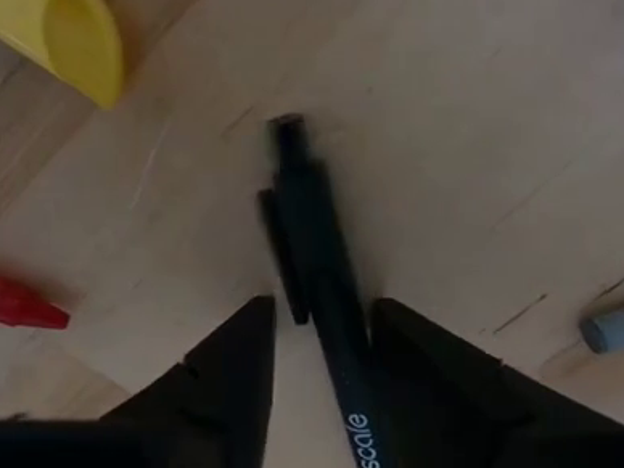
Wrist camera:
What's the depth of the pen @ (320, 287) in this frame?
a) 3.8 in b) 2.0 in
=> a)
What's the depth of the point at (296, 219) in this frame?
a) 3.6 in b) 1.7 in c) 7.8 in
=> a)
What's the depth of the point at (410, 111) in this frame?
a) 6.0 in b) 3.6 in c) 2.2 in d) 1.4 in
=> b)
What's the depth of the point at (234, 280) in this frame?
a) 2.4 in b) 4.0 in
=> b)
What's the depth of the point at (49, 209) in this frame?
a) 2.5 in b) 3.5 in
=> b)
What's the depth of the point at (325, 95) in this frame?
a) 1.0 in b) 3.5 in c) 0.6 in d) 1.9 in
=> b)
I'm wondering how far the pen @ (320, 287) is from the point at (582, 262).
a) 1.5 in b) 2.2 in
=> b)
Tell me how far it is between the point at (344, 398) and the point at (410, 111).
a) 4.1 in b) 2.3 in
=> b)
